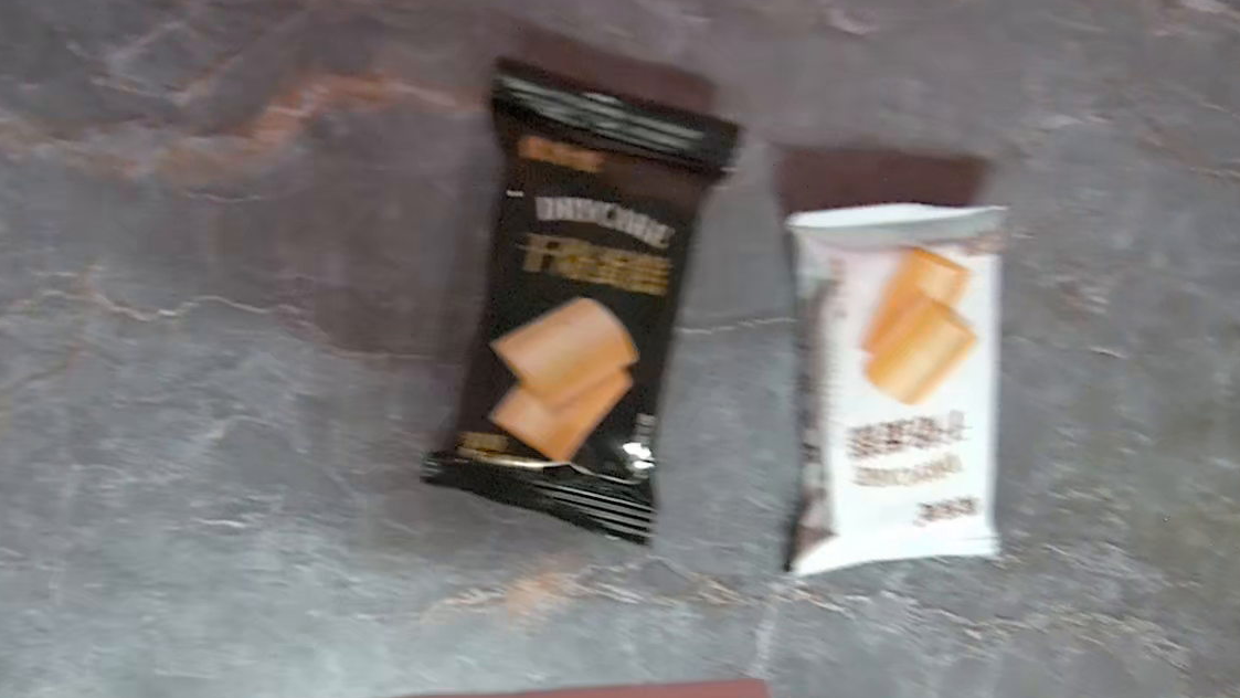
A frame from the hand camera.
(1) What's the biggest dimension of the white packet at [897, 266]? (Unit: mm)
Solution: 77 millimeters
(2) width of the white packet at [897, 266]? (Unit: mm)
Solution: 46 millimeters
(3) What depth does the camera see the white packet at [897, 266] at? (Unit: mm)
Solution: 166 millimeters
